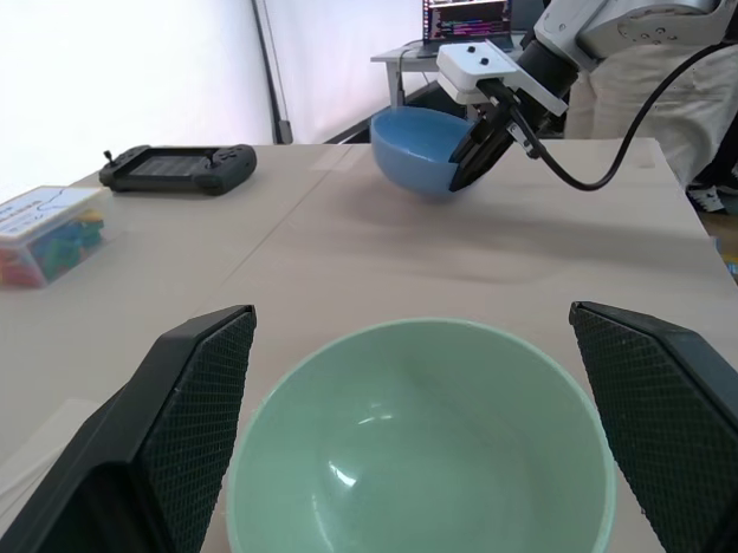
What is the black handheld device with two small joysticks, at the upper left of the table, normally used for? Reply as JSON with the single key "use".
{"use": "controlling something by hand, such as a game or a robot"}

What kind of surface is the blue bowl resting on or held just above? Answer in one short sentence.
It is at a pale, light-coloured tabletop.

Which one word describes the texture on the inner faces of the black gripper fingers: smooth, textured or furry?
Textured

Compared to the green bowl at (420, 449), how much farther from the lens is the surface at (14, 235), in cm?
21.6 cm

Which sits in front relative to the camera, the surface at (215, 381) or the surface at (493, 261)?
The surface at (215, 381)

